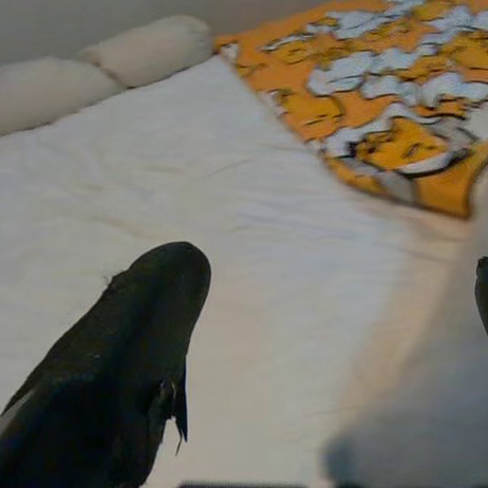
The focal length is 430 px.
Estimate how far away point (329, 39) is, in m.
0.911
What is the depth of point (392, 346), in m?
0.340
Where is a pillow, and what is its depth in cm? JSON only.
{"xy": [138, 57], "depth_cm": 98.3}
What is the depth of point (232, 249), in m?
0.474
